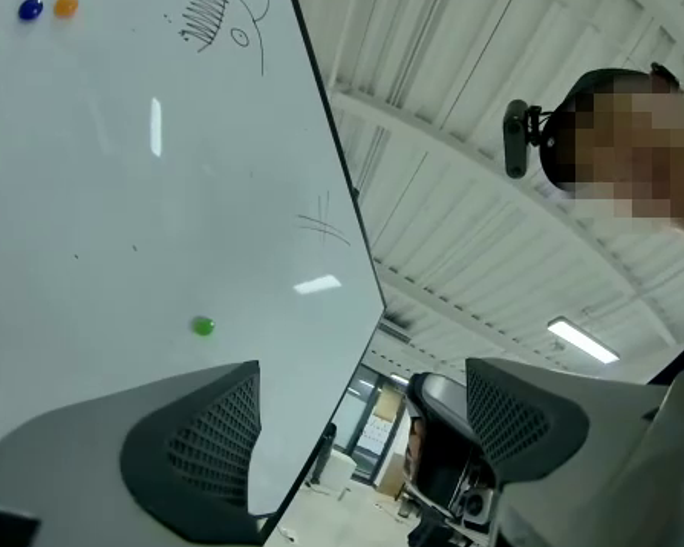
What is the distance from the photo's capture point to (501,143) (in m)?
1.218

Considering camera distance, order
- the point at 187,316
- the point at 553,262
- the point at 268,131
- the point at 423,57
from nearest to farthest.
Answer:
1. the point at 187,316
2. the point at 268,131
3. the point at 423,57
4. the point at 553,262

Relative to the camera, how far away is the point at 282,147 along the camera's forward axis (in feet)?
1.322

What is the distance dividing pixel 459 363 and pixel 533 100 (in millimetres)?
3617

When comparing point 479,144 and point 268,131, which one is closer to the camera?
point 268,131

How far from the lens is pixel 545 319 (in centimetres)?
206.3

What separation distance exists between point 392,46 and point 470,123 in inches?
29.74

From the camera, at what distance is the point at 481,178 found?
1324mm

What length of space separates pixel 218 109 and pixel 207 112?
0.064 feet

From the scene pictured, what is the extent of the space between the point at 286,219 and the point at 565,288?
8.666 feet

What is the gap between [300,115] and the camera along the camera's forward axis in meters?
0.416

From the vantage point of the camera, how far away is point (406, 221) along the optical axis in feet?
6.865

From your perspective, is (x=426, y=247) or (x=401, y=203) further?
(x=426, y=247)

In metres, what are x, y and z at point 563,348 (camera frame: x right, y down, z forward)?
(2.879, 1.090, 2.211)

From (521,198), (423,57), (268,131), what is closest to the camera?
(268,131)

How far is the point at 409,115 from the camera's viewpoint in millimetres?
1359

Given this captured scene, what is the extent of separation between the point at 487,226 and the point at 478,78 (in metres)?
1.168

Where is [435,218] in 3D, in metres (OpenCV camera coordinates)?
(0.833, -0.490, 1.915)

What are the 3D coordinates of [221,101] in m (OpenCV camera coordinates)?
(-0.192, -0.253, 0.280)

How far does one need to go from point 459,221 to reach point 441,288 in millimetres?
971

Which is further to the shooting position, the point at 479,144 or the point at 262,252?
the point at 479,144

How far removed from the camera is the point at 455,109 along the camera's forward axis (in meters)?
1.224

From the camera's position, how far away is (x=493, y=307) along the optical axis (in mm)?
2331
